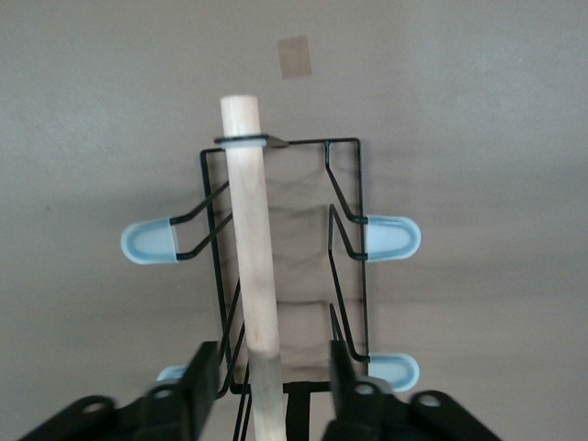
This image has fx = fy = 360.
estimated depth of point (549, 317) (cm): 31.7
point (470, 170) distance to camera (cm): 29.5
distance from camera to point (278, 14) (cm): 27.7
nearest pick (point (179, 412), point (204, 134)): point (179, 412)
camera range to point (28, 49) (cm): 29.0
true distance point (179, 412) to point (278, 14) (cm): 28.0
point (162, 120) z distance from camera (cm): 29.7
